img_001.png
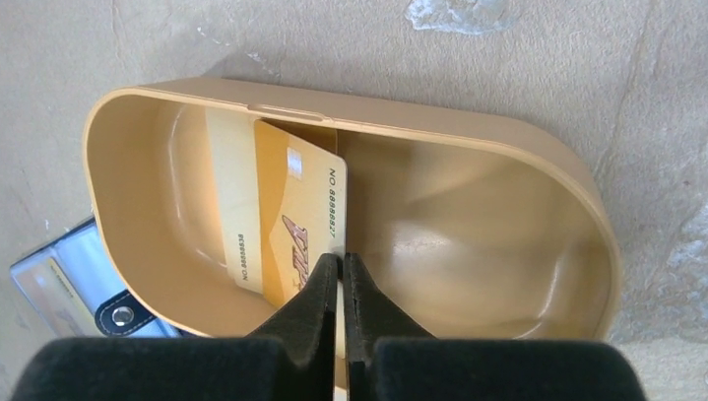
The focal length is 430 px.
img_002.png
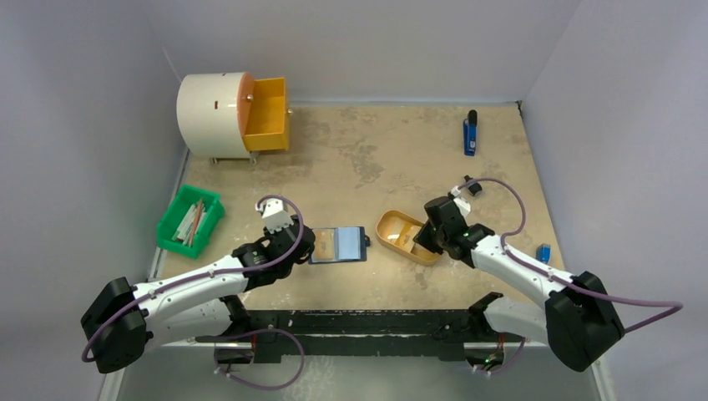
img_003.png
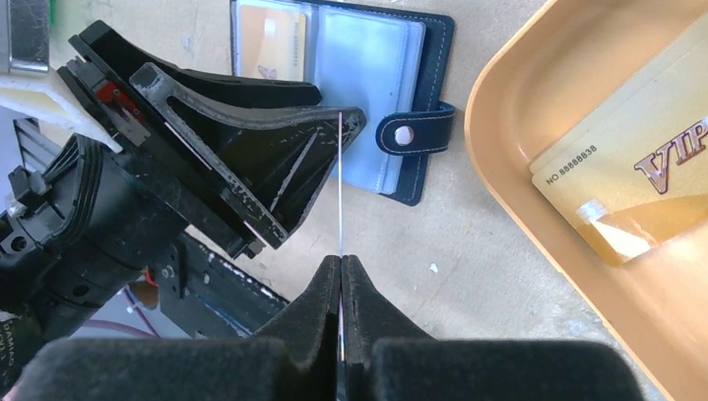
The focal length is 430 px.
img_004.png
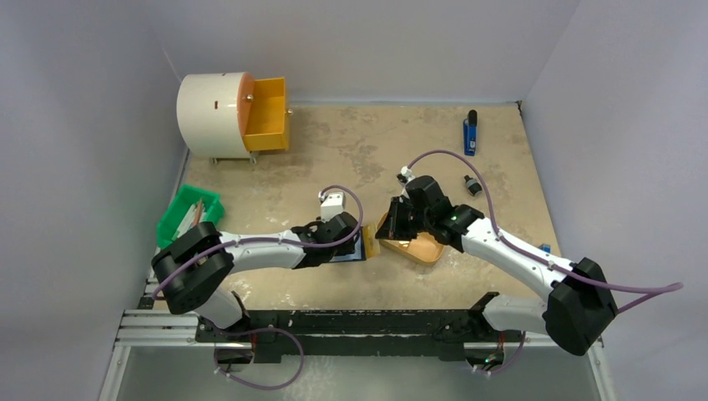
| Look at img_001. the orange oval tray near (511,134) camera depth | 0.117 m |
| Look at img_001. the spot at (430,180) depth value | 0.152 m |
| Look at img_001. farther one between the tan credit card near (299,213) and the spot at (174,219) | The spot at (174,219) |
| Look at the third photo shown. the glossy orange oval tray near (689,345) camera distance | 0.186 m |
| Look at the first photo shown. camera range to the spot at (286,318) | 0.088 m |
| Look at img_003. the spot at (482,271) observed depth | 0.242 m |
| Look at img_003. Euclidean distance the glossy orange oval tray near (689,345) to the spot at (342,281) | 0.172 m |
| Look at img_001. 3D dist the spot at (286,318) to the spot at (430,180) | 0.082 m |
